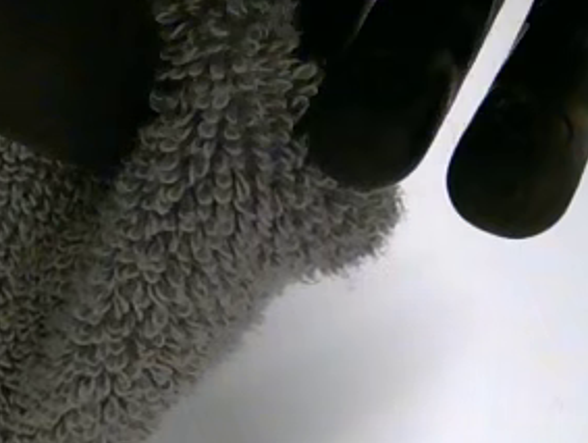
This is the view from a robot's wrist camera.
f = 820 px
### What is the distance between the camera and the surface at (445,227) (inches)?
Around 13.3 inches.

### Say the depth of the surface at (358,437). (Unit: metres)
Around 0.244 metres.

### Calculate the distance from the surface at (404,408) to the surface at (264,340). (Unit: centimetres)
Around 5.3 centimetres.

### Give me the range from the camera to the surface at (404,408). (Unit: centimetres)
Around 26.2 centimetres.

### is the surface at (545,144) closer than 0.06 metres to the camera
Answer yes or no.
No.

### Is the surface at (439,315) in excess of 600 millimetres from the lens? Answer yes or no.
No.

